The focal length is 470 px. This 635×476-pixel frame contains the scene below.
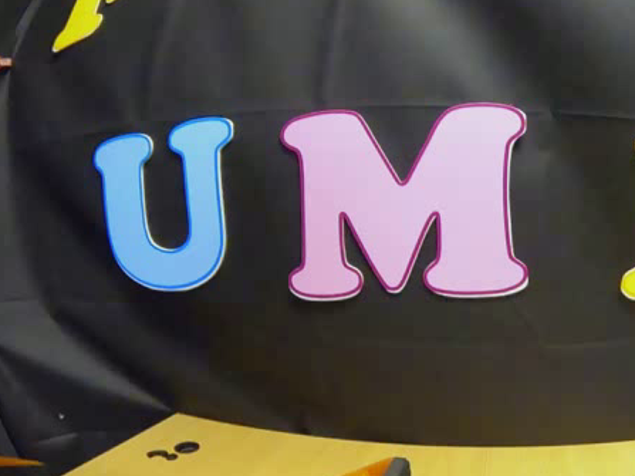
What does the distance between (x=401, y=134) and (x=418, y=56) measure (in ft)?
0.48

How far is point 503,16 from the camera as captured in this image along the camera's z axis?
0.60 metres

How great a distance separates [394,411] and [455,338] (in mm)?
201

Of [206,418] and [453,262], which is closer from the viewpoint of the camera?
[453,262]

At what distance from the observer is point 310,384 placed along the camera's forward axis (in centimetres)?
79.6

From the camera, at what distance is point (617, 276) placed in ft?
1.95

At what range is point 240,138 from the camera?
75.4cm

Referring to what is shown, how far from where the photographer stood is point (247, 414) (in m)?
0.83

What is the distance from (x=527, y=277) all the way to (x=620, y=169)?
9.59 inches

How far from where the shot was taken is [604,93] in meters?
0.55

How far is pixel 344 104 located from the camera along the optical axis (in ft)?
2.32

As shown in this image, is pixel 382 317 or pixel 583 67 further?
pixel 382 317

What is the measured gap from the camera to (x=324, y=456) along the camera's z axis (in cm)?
73.7

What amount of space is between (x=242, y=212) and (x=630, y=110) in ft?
2.13

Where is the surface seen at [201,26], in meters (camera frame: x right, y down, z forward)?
(-0.255, -0.414, 0.735)

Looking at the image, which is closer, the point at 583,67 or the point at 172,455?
the point at 583,67

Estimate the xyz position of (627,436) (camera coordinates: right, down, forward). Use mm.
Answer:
(532, 432, 621)

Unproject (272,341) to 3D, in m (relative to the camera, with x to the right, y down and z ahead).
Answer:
(-0.090, 0.202, 0.799)

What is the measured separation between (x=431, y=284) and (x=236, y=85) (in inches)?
19.73

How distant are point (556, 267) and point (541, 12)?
472 mm

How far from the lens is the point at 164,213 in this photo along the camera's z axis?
0.80 m
